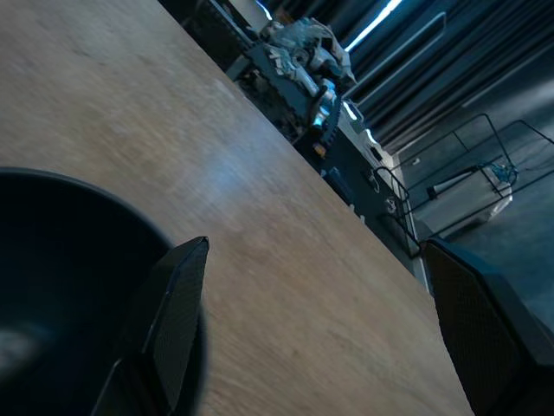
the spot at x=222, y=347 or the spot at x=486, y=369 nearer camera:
The spot at x=486, y=369
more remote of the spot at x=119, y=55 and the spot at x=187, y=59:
The spot at x=187, y=59
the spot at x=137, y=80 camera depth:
27.6 centimetres
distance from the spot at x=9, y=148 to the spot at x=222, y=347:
15.2 centimetres
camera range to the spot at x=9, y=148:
17.1 centimetres
